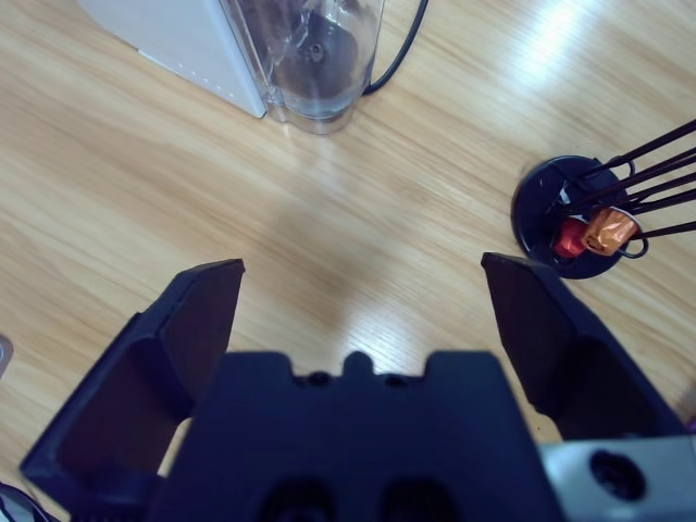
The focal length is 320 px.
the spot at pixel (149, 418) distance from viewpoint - 74 mm.
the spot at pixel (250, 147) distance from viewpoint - 283 mm.
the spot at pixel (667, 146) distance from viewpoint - 306 mm.
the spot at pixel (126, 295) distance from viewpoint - 273 mm.
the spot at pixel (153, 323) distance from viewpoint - 74 mm.
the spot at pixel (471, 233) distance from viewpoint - 291 mm.
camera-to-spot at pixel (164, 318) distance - 75 mm.
